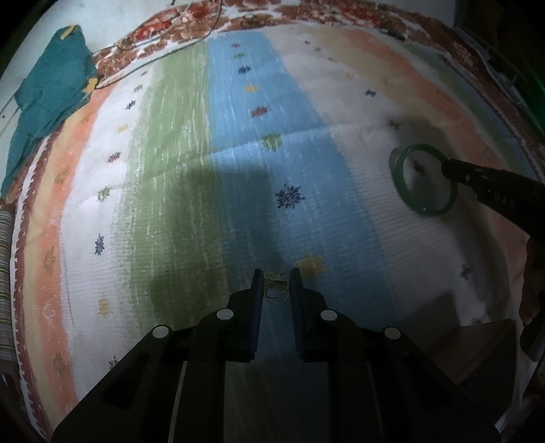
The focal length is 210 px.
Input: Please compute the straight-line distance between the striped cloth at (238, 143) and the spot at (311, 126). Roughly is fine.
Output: 7 cm
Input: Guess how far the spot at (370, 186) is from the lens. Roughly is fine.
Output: 17 cm
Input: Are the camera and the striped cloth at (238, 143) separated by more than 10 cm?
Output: yes
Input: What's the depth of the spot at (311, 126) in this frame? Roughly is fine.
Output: 19 cm
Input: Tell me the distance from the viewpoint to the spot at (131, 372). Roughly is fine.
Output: 4 cm
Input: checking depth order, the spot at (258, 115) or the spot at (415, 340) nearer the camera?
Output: the spot at (415, 340)
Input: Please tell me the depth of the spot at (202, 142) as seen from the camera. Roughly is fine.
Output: 19 cm
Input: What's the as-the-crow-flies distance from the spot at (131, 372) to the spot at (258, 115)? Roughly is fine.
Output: 23 cm
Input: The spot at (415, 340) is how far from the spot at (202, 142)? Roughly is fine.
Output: 26 cm
